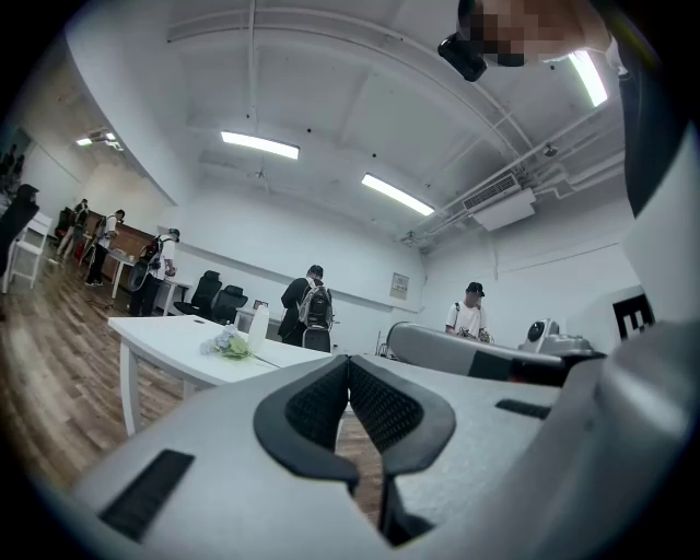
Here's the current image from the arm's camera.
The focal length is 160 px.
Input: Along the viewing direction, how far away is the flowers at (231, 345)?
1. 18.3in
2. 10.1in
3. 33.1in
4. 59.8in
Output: 1
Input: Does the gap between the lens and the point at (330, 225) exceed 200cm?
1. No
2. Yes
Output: 2
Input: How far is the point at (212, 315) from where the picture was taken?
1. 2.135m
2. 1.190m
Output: 1
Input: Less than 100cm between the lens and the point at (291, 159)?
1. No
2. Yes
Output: 1
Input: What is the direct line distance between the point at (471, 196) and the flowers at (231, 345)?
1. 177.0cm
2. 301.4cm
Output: 2
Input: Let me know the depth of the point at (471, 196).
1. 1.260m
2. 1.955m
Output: 2
